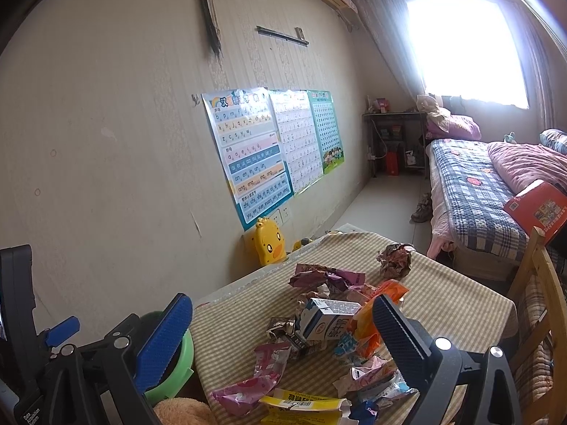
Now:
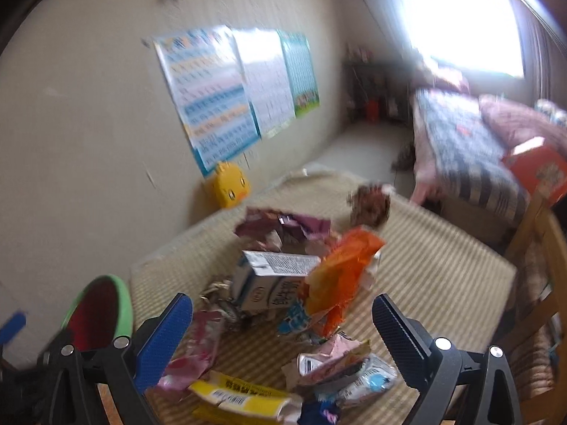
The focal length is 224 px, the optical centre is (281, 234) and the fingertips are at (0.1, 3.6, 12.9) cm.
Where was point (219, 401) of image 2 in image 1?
[290, 406]
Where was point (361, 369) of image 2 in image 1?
[392, 378]
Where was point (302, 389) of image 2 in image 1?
[351, 395]
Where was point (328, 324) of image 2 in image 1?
[369, 347]
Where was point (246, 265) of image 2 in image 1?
[314, 308]
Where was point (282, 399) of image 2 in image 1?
[340, 399]
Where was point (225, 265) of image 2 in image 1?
[280, 309]
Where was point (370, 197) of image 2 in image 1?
[396, 254]
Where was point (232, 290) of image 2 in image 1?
[298, 326]
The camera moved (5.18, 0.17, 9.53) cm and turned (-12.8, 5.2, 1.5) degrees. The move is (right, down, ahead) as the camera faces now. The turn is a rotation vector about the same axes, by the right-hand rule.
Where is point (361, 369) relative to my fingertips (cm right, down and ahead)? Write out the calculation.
In image 1: (392, 378)
Lens distortion: too large to triangulate
Estimated depth ~ 17.3 cm
Right of the camera ~ 7.4 cm
Down from the camera ~ 12.7 cm
Offset = (right, down, depth) - fingertips = (7.4, 12.7, 17.3) - (0.1, 3.6, 12.9) = (7.3, 9.1, 4.4) cm
Would the fingertips close on that exact spot? no
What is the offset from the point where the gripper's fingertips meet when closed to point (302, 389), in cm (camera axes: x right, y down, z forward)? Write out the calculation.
In image 1: (351, 395)
Lens distortion: too large to triangulate
Estimated depth ~ 18.4 cm
Right of the camera ~ 2.1 cm
Down from the camera ~ 15.5 cm
Offset = (right, down, depth) - fingertips = (2.1, 15.5, 18.4) - (0.1, 3.6, 12.9) = (2.0, 11.9, 5.5) cm
Would the fingertips close on that exact spot? no
